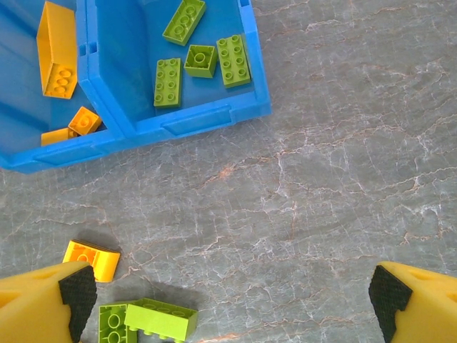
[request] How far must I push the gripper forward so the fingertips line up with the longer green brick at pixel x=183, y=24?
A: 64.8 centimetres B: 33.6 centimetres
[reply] B
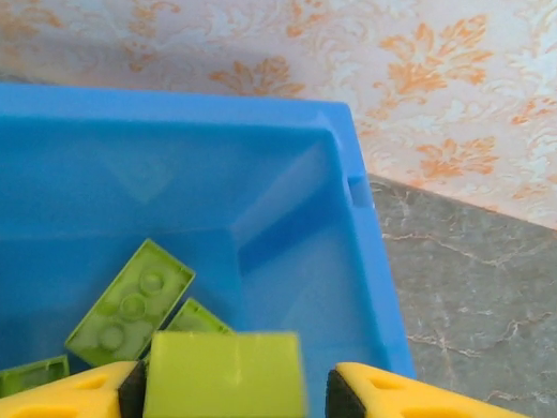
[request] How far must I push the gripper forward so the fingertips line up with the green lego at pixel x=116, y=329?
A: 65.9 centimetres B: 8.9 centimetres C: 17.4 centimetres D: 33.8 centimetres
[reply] B
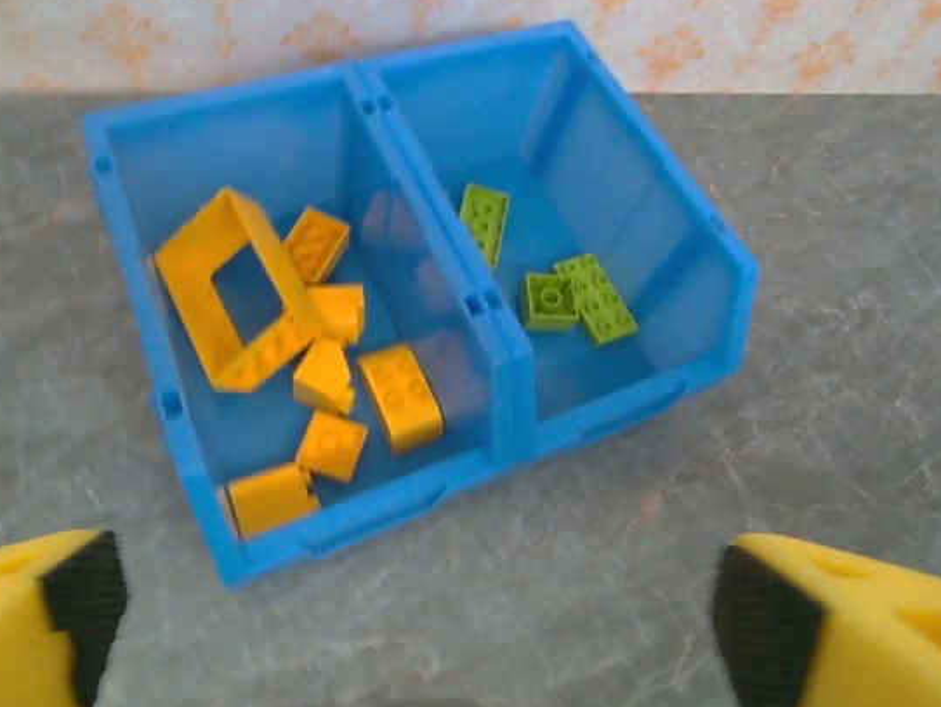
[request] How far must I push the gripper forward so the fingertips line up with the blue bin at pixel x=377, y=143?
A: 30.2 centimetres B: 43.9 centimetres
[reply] A
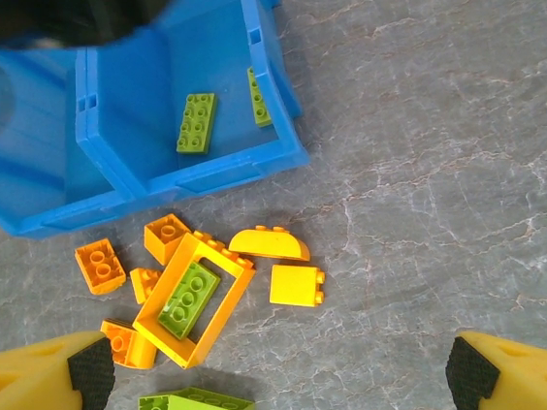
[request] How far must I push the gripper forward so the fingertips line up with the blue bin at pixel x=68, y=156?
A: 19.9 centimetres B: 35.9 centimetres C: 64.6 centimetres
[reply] B
